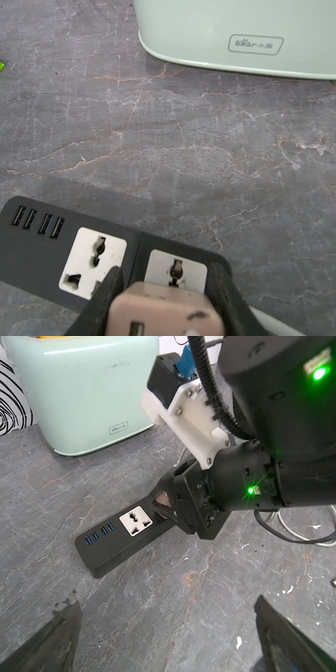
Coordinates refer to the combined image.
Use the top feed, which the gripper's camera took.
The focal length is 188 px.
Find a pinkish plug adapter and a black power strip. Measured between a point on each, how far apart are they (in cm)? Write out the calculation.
Pinkish plug adapter: pixel (158, 310), depth: about 6.4 cm
Black power strip: pixel (24, 250), depth: about 12.1 cm
Offset in the image plane: about 8.8 cm
Depth offset = 12.1 - 6.4 = 5.7 cm
Straight-line distance = sqrt(offset in the image plane^2 + depth offset^2) = sqrt(8.8^2 + 5.7^2) = 10.5 cm
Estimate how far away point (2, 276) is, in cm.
11.6
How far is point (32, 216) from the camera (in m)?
0.128
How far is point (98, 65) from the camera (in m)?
0.216
